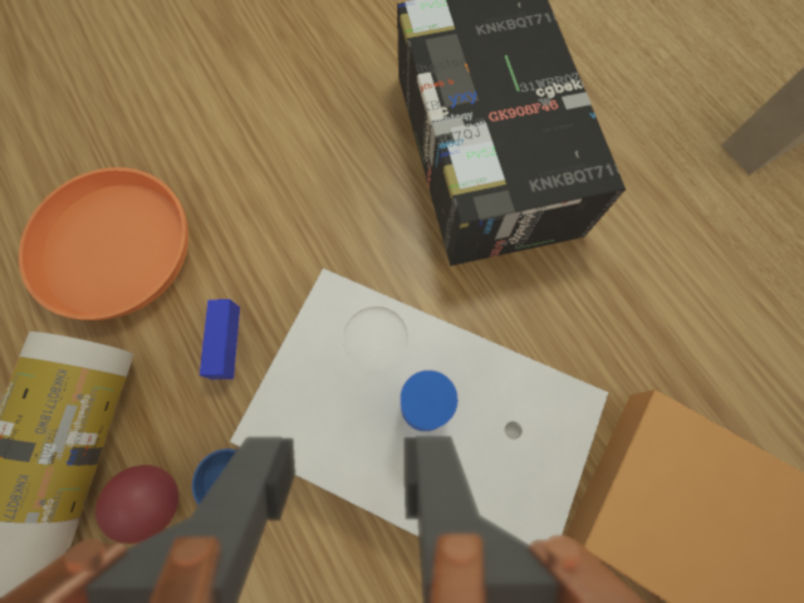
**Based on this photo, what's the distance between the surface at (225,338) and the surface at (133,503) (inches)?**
4.1

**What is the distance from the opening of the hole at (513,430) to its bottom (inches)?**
0.3

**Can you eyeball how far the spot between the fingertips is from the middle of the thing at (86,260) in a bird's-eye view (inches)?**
9.6

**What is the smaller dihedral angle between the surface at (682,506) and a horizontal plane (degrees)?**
0

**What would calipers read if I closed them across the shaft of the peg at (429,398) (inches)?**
1.1

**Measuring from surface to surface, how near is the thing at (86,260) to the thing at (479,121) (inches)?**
7.0

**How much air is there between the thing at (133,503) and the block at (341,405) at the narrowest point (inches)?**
1.7

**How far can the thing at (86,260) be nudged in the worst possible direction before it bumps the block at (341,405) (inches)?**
3.9

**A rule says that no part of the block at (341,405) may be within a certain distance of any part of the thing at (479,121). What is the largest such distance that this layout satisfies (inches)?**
1.9

